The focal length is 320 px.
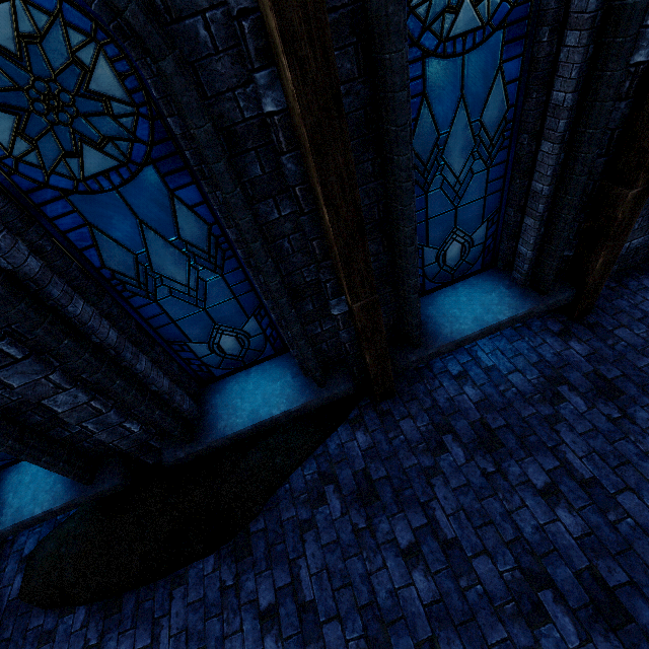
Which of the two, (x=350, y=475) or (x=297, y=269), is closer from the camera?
(x=297, y=269)

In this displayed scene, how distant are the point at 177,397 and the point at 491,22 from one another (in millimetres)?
4517

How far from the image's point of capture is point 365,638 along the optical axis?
113 inches

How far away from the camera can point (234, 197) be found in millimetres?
2193

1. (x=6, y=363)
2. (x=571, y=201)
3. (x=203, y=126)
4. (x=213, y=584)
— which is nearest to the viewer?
(x=203, y=126)

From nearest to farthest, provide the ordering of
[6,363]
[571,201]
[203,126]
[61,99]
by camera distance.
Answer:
[203,126]
[61,99]
[6,363]
[571,201]

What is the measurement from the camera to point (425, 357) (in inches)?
157

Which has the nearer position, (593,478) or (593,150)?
(593,150)

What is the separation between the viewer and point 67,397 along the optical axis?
3.16m

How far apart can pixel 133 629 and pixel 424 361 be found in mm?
4225

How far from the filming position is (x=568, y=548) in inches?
115

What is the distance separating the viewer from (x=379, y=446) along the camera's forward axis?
3.93m

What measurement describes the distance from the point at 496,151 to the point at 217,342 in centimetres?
366

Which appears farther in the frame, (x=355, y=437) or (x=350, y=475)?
(x=355, y=437)

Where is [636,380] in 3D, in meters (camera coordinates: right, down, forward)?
(3.57, 0.64, 3.71)

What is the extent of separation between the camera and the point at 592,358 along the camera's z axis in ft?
13.1

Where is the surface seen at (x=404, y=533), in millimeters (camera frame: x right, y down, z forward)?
(808, 2126, 3295)

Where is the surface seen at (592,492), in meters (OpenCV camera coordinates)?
(2.60, 1.63, 3.14)

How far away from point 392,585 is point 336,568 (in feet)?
1.84

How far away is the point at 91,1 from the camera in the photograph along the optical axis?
5.25ft

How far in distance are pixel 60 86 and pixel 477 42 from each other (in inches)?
121

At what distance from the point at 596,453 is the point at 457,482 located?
1.43 meters

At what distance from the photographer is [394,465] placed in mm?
3746
